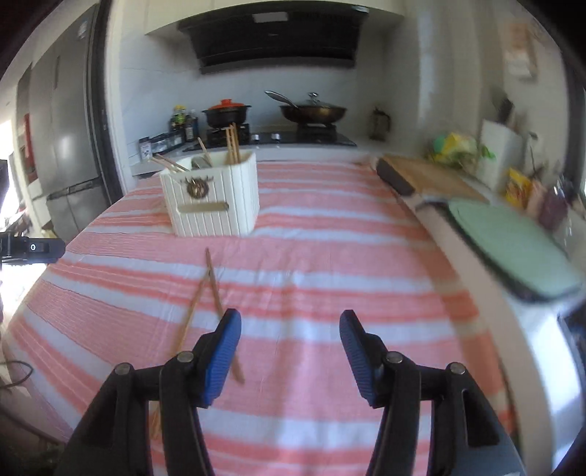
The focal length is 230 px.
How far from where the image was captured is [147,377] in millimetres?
64

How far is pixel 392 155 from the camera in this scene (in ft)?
2.04

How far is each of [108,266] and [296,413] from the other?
0.40 m

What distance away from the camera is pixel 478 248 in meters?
0.24

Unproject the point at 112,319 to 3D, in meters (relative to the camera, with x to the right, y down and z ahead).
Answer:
(-0.243, 0.091, 0.228)

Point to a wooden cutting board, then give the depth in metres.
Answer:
[429,176], 0.465 metres

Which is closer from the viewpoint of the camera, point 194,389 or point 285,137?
point 194,389

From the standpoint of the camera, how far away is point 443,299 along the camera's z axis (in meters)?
0.25

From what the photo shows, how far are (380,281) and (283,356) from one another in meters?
0.17

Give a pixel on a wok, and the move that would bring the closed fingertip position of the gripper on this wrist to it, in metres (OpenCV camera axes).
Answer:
[313,110], offset (0.103, -0.643, 0.684)

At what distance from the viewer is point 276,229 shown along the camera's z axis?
0.40m

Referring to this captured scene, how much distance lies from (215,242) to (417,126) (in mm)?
903

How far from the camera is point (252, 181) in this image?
1.227 ft

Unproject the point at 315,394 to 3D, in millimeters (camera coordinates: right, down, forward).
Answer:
(23, 127, 174)

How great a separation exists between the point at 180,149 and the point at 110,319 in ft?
3.28

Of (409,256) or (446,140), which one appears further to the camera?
(446,140)

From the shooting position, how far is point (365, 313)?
0.25 m

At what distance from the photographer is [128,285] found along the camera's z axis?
0.28 meters

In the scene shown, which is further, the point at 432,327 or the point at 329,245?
the point at 329,245

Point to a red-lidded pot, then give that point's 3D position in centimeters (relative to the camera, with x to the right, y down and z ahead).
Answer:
(227, 110), at (-28.7, -66.6, 86.9)

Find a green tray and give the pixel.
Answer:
(513,245)
